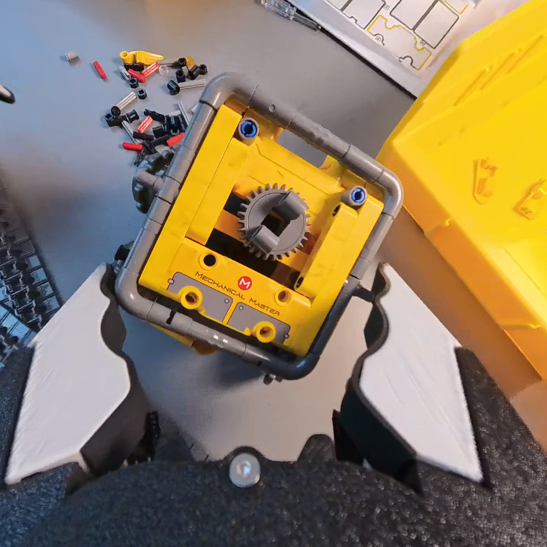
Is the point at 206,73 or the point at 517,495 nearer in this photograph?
the point at 517,495

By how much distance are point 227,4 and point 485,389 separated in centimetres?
35.5

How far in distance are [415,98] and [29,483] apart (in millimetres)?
337

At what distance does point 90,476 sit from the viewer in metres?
0.054

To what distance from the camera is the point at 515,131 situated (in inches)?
10.46

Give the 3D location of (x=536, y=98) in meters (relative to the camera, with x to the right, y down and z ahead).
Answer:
(0.224, -0.150, 0.277)

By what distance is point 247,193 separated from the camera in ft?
0.370

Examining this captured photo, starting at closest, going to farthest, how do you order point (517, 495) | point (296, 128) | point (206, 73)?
point (517, 495)
point (296, 128)
point (206, 73)

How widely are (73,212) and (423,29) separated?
0.337 metres

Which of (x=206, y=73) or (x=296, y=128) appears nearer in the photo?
(x=296, y=128)

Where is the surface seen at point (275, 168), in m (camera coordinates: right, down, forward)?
(0.000, -0.041, 0.114)

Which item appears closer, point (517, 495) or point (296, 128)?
point (517, 495)

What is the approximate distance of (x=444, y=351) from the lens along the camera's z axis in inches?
3.37

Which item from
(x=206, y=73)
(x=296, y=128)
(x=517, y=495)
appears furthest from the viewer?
(x=206, y=73)

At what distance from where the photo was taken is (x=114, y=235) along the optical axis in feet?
0.694

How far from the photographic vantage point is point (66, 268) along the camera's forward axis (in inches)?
7.92

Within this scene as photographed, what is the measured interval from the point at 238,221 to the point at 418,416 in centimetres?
8.2

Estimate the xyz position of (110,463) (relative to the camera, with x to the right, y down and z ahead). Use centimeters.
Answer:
(-3.7, 4.3, 5.9)

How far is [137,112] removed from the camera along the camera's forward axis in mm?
239

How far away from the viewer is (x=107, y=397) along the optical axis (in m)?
0.063

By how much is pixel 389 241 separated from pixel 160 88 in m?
0.231

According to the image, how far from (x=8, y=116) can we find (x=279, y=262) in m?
0.277

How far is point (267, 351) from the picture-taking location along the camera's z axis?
0.117 m
